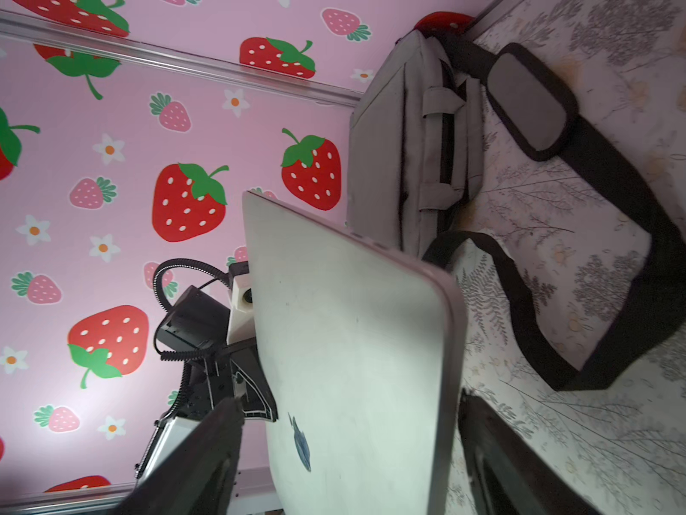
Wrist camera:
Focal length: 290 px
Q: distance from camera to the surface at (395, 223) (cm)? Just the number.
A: 47.9
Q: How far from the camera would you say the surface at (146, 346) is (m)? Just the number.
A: 0.757
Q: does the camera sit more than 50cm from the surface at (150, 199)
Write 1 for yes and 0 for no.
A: 1
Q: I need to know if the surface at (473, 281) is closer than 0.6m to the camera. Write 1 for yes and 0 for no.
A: 1
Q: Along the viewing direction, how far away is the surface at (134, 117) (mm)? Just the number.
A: 670
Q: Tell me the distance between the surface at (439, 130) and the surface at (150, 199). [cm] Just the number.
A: 67.1
